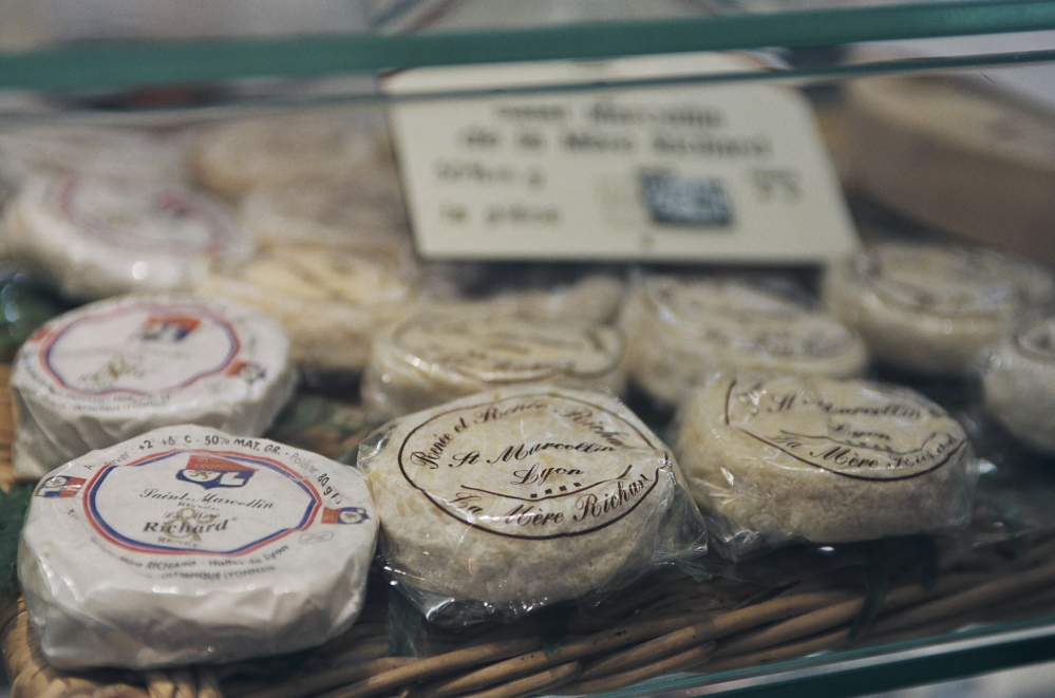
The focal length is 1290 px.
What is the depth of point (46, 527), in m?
0.27
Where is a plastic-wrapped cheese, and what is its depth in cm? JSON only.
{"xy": [192, 552], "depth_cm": 26.6}
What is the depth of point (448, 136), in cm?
42.2
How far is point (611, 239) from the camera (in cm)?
41.1
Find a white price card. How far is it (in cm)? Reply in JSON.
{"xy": [615, 168], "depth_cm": 42.8}
